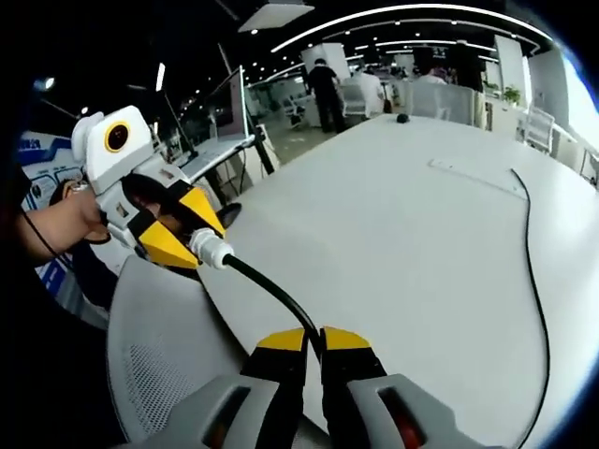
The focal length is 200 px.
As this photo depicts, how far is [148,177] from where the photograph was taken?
0.135 meters

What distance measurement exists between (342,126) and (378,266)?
3419mm

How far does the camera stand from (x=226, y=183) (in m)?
2.558

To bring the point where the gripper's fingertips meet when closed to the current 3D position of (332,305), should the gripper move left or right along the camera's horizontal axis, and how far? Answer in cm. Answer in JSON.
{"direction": "right", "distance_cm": 3.0}

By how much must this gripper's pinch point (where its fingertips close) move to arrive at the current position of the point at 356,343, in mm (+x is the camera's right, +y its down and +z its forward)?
(19, -10, -45)

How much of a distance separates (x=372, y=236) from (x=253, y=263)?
0.220 metres

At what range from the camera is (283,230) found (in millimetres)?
406

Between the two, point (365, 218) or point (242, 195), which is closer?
point (365, 218)

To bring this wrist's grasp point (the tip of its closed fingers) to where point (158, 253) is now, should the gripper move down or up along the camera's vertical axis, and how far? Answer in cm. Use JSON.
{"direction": "up", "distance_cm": 4.7}

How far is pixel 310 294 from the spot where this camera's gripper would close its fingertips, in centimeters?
15.5

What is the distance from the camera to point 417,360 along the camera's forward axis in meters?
0.164

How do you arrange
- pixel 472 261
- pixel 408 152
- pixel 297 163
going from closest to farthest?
pixel 472 261
pixel 408 152
pixel 297 163

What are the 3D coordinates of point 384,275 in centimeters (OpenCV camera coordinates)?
(11.0, 6.1, 26.4)

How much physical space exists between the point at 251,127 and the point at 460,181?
0.675 meters

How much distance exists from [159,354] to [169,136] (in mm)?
4859

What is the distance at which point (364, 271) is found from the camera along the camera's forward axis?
27.9 centimetres

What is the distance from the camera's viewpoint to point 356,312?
23.7 centimetres

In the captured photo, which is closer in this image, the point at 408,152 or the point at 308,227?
the point at 308,227

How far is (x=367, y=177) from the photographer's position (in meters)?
0.470

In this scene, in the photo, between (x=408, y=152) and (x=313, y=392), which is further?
(x=408, y=152)

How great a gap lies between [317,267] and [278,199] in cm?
25.8

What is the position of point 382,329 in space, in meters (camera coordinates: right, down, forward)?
(0.091, 0.118, 0.209)

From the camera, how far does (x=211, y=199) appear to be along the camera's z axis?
170.2cm

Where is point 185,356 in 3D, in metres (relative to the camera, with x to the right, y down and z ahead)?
(-0.163, 0.166, 0.190)

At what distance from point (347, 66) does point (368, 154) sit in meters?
5.469

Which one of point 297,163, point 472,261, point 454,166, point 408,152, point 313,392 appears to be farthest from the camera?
point 297,163

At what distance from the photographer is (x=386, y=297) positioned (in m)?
0.238
